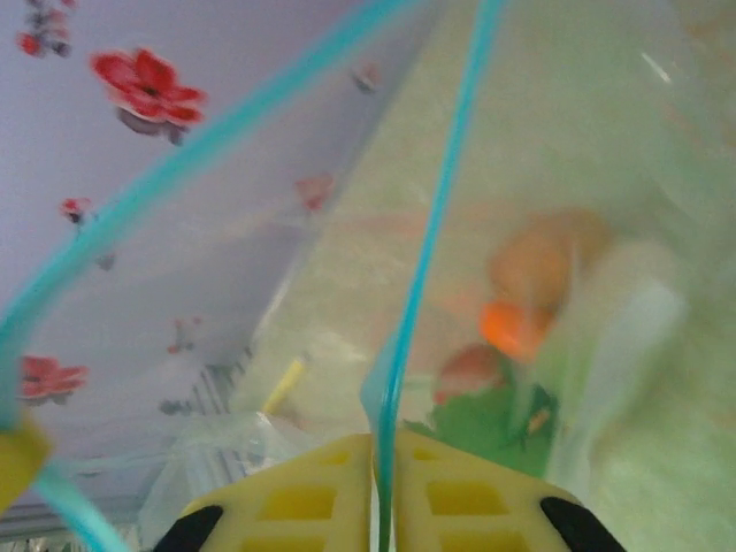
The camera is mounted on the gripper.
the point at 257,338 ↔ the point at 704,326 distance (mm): 527
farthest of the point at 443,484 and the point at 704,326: point at 704,326
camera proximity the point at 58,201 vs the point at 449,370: point at 449,370
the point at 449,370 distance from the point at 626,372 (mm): 140
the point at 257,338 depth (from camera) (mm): 645
